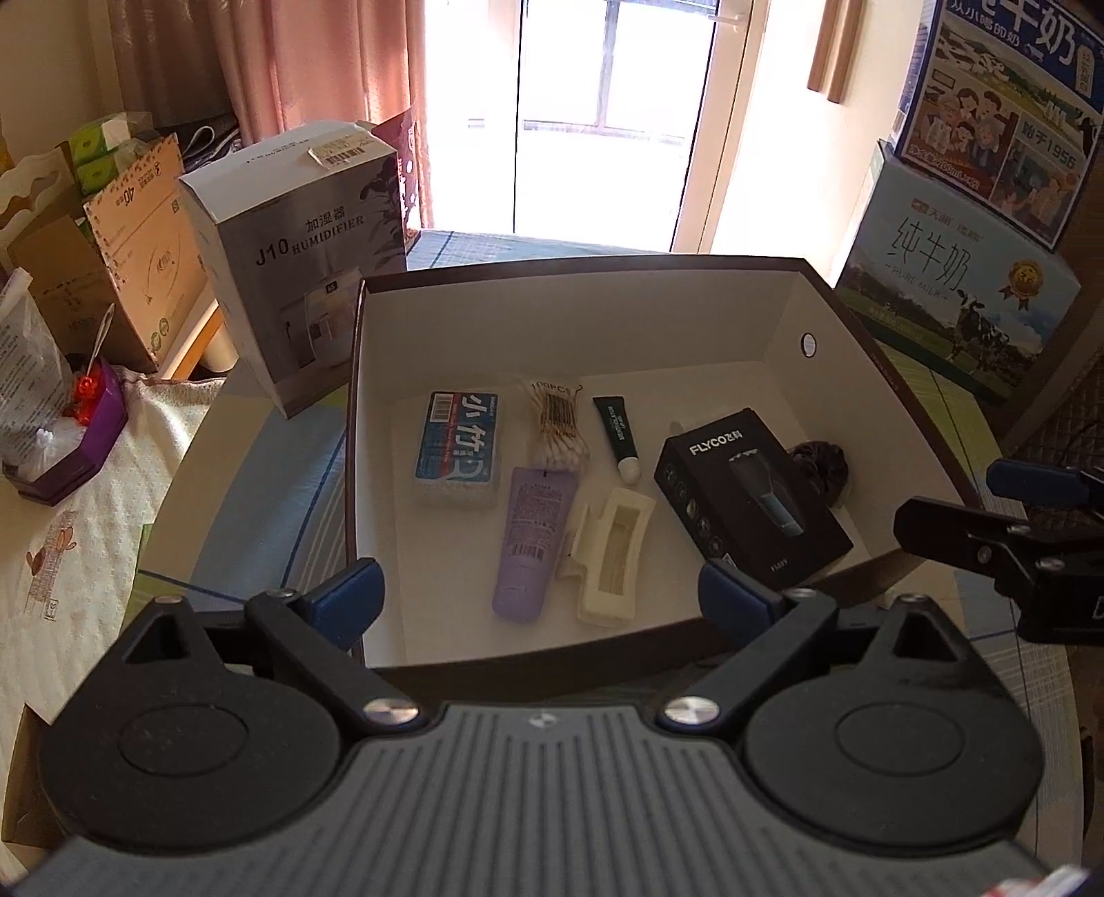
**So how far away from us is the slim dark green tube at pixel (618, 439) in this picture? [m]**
0.376

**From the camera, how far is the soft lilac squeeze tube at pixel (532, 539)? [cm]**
30.7

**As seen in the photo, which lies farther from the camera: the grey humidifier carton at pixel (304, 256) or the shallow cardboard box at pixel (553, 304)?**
shallow cardboard box

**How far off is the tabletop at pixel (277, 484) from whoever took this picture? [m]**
0.344

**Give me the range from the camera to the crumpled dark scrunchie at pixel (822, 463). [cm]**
34.2

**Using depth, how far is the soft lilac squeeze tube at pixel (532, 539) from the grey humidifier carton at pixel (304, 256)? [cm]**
23.7

